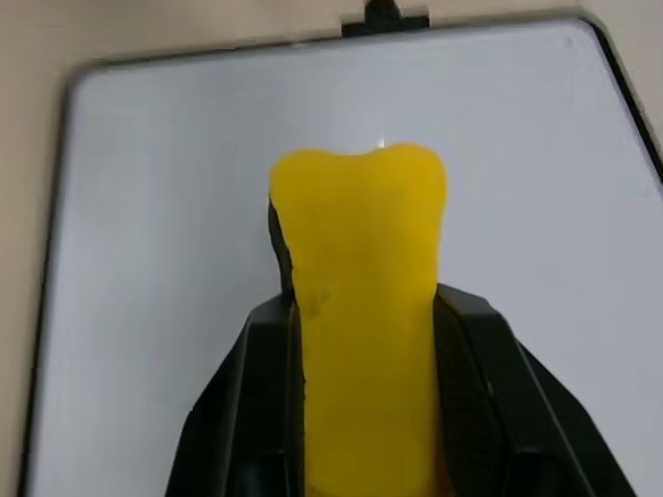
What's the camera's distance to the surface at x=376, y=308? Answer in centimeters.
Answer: Roughly 9.2cm.
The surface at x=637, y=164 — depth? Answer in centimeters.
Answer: Depth: 14.3cm.
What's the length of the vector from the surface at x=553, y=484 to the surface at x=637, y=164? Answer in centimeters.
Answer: Roughly 11.1cm in a straight line.
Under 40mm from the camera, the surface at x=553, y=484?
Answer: No.
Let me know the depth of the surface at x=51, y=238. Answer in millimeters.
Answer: 135mm from the camera.
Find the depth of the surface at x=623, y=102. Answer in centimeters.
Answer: About 15.3cm.
